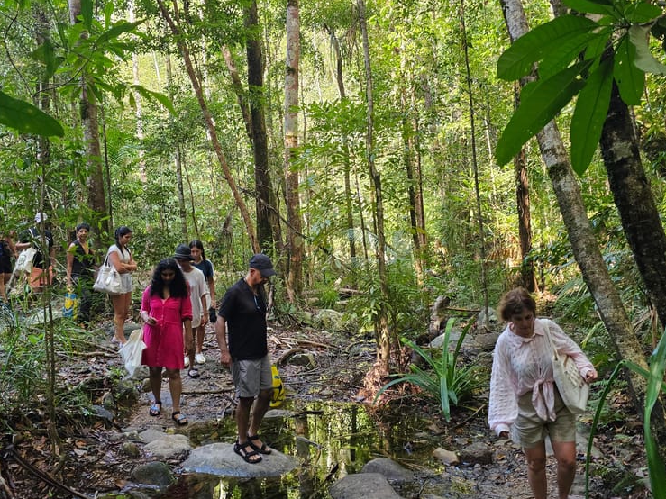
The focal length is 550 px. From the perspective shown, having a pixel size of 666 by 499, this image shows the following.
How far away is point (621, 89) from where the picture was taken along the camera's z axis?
1249 mm

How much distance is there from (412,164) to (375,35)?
270 inches

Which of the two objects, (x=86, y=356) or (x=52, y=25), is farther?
(x=52, y=25)

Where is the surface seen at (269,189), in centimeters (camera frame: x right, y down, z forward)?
(-139, -129, 1184)

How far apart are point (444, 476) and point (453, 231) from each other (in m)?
9.21

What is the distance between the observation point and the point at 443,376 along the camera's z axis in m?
5.91

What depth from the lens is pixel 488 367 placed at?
724cm

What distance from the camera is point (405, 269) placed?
8201 mm

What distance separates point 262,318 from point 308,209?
2831 mm

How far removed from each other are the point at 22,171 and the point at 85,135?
5.68 m

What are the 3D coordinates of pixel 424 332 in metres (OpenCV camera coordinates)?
(1.48, 1.36, 8.97)

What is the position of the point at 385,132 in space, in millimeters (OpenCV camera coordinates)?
(713, -1597, 7591)

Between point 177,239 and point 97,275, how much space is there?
17.4 ft

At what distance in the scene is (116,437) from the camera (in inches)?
210

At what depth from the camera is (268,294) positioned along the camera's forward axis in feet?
35.3

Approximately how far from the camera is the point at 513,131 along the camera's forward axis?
124 centimetres

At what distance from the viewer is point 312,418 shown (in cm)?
645

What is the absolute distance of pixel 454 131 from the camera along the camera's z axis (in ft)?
53.5

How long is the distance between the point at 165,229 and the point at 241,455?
9201 mm

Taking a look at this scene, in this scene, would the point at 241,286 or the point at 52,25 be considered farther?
the point at 52,25

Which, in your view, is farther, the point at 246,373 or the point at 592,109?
the point at 246,373

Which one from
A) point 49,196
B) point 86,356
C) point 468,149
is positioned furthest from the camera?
point 468,149

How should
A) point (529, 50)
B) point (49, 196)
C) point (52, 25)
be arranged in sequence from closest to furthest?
1. point (529, 50)
2. point (49, 196)
3. point (52, 25)
